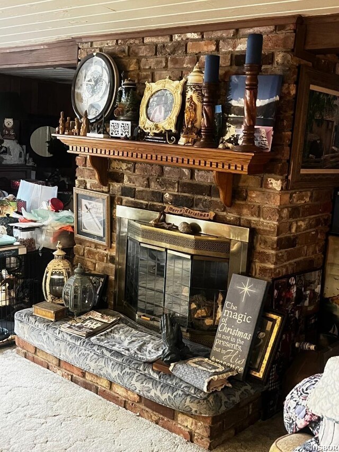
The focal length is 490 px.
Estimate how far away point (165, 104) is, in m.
2.926
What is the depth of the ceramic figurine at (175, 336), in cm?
264.3
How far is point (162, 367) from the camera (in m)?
2.592
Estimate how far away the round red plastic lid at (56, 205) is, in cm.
432.0
